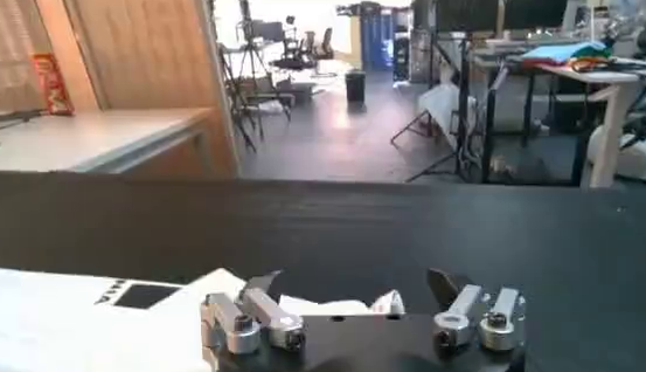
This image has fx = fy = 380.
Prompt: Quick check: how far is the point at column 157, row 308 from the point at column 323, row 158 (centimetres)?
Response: About 292.7 centimetres.

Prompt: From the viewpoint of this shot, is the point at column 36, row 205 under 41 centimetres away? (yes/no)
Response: No.

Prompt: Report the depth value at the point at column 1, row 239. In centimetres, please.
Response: About 51.8 centimetres.

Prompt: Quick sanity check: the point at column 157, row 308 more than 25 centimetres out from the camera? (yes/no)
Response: Yes.

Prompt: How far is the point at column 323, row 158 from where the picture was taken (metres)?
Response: About 3.239 metres.

